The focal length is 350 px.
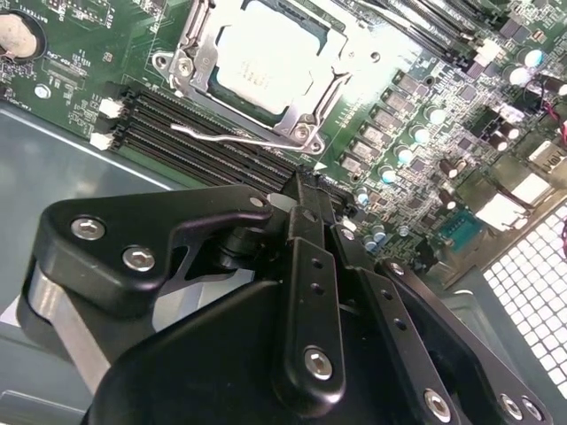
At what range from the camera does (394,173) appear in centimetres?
20.3

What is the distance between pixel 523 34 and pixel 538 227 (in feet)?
0.32

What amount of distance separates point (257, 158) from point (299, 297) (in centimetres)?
14.0

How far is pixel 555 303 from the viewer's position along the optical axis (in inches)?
6.36

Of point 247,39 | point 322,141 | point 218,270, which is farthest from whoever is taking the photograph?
point 322,141

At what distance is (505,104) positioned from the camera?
0.19 metres

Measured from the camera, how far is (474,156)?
0.20 metres

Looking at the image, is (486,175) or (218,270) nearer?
(218,270)

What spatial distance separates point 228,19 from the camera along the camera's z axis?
6.42 inches

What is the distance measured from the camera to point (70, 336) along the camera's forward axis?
6.7 centimetres

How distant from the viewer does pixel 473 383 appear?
84 millimetres

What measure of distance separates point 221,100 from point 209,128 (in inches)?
0.72

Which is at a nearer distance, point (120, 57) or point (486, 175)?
point (120, 57)

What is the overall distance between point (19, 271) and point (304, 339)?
0.30 meters

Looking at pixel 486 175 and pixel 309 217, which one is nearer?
pixel 309 217

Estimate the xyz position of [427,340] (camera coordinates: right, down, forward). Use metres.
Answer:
(0.041, 0.037, 0.098)

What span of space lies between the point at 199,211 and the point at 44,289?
0.04m

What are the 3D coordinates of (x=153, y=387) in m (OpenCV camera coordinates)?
(-0.020, 0.027, 0.053)

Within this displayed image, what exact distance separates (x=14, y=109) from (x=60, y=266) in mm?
179

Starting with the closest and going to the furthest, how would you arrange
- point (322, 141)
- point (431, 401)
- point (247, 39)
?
point (431, 401)
point (247, 39)
point (322, 141)

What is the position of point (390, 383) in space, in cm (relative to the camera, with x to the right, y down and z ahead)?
(2.2, 3.5, 7.0)

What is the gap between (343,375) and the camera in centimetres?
6.3

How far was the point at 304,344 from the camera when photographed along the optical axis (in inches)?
2.55
